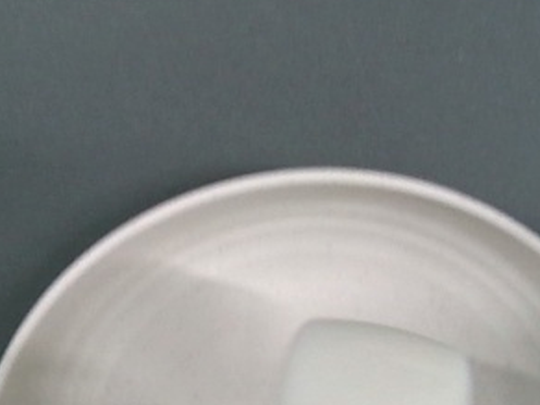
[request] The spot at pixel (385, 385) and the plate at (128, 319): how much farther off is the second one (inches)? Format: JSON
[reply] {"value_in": 2.6}
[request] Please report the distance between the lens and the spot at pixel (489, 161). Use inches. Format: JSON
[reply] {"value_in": 8.5}
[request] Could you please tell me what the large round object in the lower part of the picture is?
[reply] It is a pale plate or shallow dish.
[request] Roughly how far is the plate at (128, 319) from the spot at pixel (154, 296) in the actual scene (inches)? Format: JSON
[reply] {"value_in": 0.4}
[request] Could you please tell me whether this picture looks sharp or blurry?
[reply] Rather blurry
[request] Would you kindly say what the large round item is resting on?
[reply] It is resting on a flat, dark grey surface.
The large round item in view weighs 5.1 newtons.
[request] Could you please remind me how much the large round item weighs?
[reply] 5.1 newtons
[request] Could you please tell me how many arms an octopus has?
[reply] Eight arms
